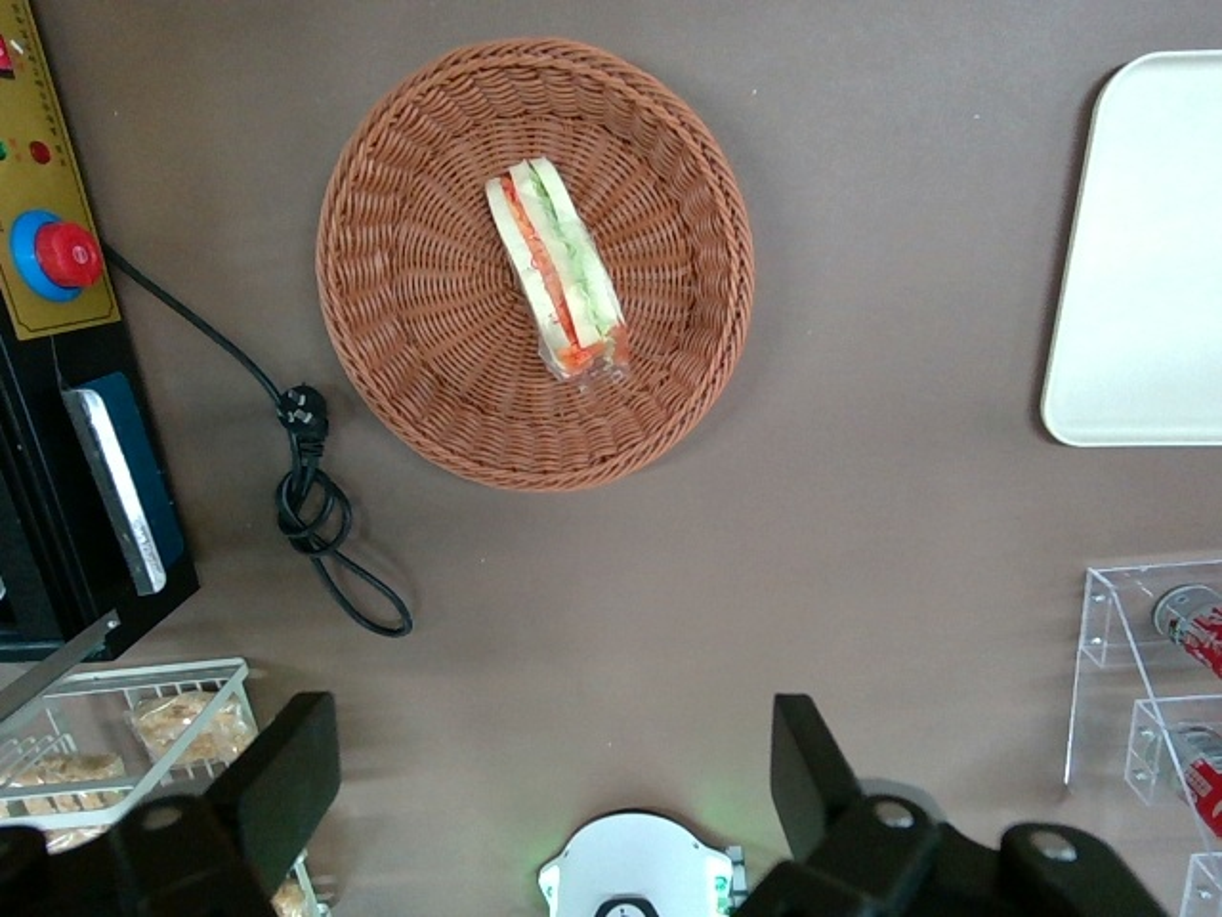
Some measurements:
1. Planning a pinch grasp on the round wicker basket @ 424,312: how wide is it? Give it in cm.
29.1 centimetres
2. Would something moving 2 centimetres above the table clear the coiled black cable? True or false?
False
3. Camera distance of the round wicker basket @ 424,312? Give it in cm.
54.7 centimetres
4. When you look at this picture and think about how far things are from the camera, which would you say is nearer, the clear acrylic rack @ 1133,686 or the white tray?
The white tray
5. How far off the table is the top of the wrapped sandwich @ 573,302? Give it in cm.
11.9 centimetres
